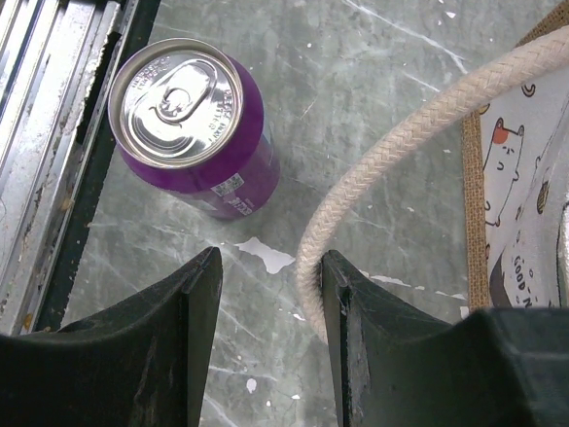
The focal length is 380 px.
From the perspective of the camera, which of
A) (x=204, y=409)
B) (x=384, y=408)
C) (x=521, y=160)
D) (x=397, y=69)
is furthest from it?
(x=397, y=69)

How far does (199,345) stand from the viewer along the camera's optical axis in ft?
0.372

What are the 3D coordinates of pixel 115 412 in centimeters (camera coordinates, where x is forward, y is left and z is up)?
(6.2, 2.8, -3.2)

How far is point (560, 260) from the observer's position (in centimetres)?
10.7

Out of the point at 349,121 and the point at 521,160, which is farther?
the point at 349,121

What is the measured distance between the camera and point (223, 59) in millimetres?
149

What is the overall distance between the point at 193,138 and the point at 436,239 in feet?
0.565

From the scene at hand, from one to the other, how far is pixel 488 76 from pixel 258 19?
0.221 meters

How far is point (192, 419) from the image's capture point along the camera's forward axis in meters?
0.106

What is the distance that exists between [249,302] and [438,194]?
142 millimetres

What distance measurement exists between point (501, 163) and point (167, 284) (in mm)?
209

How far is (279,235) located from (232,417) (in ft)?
0.386

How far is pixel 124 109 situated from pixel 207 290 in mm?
81

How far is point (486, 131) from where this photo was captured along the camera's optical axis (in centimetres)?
24.1

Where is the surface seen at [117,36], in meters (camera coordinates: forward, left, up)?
(0.286, 0.127, 0.134)

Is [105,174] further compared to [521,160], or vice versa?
[105,174]

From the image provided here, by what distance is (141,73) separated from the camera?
153mm

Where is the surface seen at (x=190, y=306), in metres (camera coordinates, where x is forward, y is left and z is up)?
(0.100, 0.025, -0.024)

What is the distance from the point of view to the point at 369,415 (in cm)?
7.2

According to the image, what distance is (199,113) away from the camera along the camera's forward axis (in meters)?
0.148

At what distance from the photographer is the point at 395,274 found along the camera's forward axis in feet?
0.803

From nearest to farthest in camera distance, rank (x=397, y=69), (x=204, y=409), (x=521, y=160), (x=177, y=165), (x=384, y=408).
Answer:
1. (x=384, y=408)
2. (x=177, y=165)
3. (x=521, y=160)
4. (x=204, y=409)
5. (x=397, y=69)

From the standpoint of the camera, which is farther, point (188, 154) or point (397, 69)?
point (397, 69)
